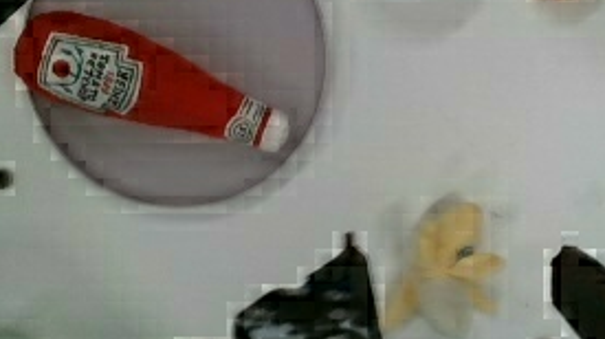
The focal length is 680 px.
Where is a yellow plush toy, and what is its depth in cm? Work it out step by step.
Position in the image: (447, 265)
Edge pixels: (437, 329), (461, 201)
Apparent size = √((461 − 437)² + (329 − 201)²) = 130 px
Physical size ≈ 10.7 cm
Distance from the camera = focal length × physical size ÷ apparent size = 680 × 10.7 ÷ 130 = 56.0 cm
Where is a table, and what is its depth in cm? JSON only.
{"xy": [518, 128], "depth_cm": 56.8}
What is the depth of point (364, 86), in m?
0.56
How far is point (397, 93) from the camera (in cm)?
56.1
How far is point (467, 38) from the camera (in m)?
0.57
